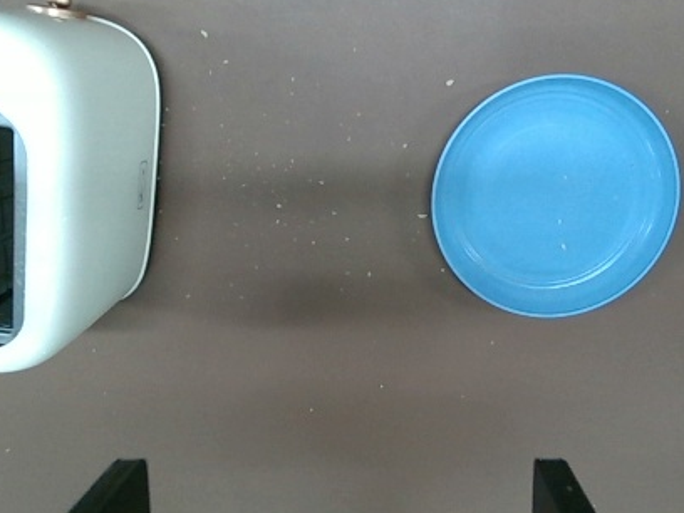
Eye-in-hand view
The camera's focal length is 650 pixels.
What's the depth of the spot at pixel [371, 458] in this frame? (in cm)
~62 cm
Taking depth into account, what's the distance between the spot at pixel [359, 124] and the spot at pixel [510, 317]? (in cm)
~21 cm
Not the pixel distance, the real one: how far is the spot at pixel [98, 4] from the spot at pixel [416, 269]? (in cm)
~33 cm
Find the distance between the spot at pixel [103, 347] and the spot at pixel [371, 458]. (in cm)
~26 cm
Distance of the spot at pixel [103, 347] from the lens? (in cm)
~60 cm
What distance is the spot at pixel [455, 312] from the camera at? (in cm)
~57 cm
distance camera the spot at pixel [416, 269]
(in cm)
~56 cm
